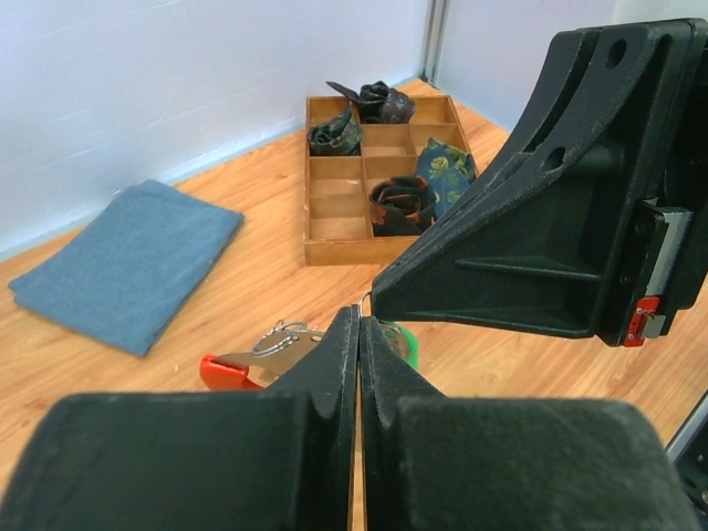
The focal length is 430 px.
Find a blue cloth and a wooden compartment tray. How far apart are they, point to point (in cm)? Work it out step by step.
Blue cloth: at (122, 279), depth ≈ 55.0 cm
Wooden compartment tray: at (340, 238), depth ≈ 56.7 cm
Gap in the image plane ≈ 28.4 cm
Depth gap = 56.7 − 55.0 = 1.7 cm
Distance = √(gap in the image plane² + depth gap²) = √(28.4² + 1.7²) = 28.5 cm
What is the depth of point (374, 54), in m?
0.822
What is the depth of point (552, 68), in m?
0.152
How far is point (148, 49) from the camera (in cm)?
56.5
